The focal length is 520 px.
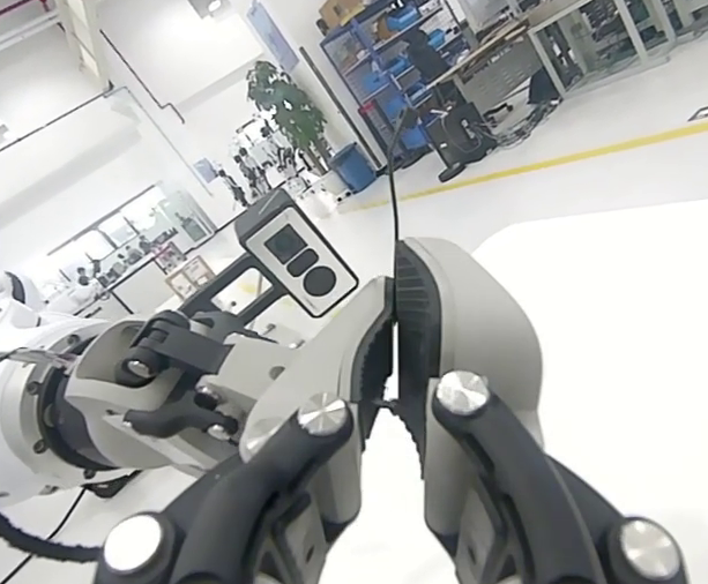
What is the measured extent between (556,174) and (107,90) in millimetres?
6056

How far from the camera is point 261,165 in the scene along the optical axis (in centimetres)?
633.6

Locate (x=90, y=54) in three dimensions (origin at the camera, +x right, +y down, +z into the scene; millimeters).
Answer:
(-3250, -2982, 6567)

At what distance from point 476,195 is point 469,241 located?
0.724 metres

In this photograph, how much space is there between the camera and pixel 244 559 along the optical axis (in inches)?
2.78

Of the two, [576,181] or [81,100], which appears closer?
[576,181]

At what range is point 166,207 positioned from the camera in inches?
264.57

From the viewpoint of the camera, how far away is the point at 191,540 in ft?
0.241

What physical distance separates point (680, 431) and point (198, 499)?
0.351m

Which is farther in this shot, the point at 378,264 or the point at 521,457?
the point at 378,264

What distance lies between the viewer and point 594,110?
3295 mm

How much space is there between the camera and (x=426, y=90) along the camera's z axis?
4276mm

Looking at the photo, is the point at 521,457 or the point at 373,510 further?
the point at 373,510

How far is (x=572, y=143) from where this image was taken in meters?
3.075

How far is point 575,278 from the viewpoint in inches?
21.90

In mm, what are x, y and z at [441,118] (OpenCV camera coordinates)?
(728, -1417, 4068)

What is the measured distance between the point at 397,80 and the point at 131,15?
13.150ft

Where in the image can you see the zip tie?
[393, 186]
